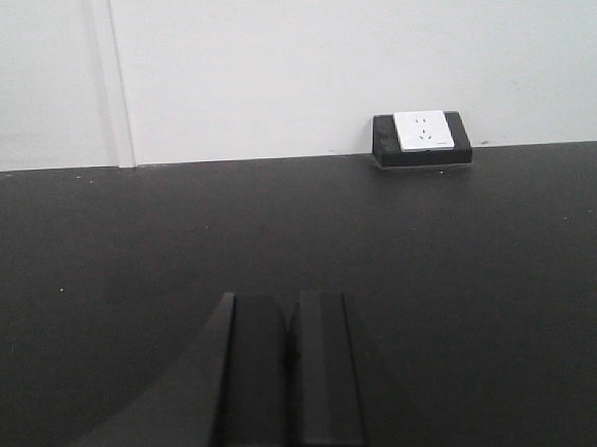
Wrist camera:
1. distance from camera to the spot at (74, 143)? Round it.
Around 0.82 m.
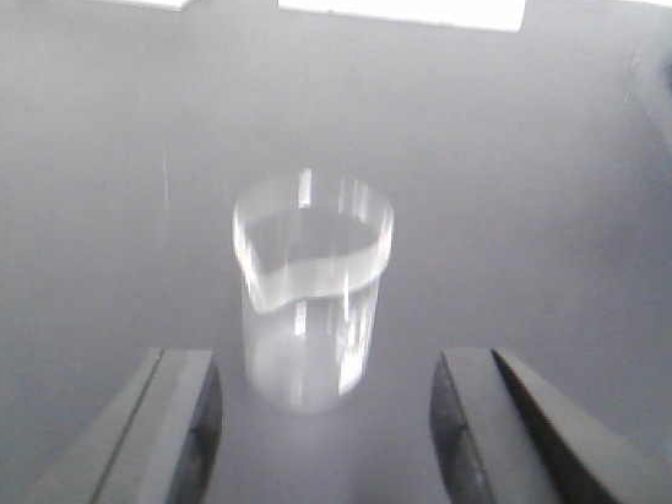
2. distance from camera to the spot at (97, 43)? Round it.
Around 0.47 m.
